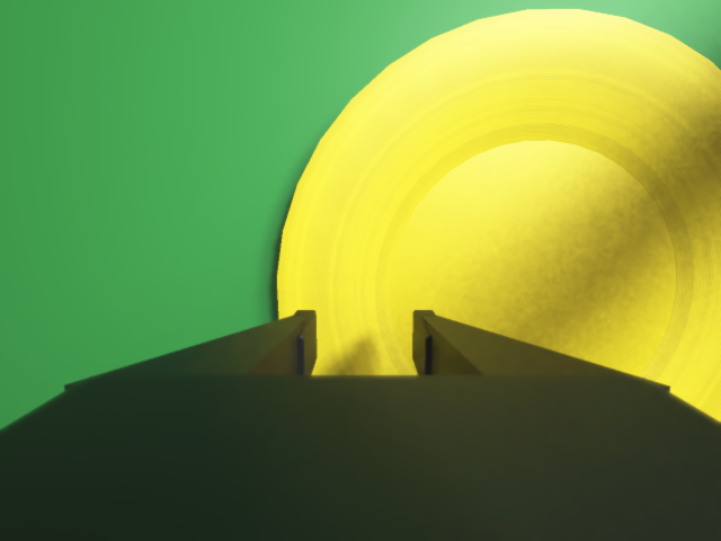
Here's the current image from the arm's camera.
- What's the camera's distance to the plate at pixel 522,202? Roughly is fine.
- The camera is 19 centimetres from the plate at pixel 522,202.
- How far is point 90,193 from me, looking through this camera? Roughly is fine.
- About 19 centimetres.
- Give me the depth of point 90,45. Roughly is fine.
- It's roughly 18 centimetres from the lens.
- depth from camera for point 261,185
Roughly is fine.
- That's 19 centimetres.
- I'd like the distance from the camera to point 439,46. Roughly is fine.
- Its depth is about 17 centimetres.
- Is point 623,134 more than 25 centimetres from where the picture was taken? Return a boolean.
- false
- Please report the distance between the lens and point 535,211. Roughly is fine.
- It's about 19 centimetres away.
- What's the range from the camera to point 385,28? Roughly is fine.
- Looks like 19 centimetres.
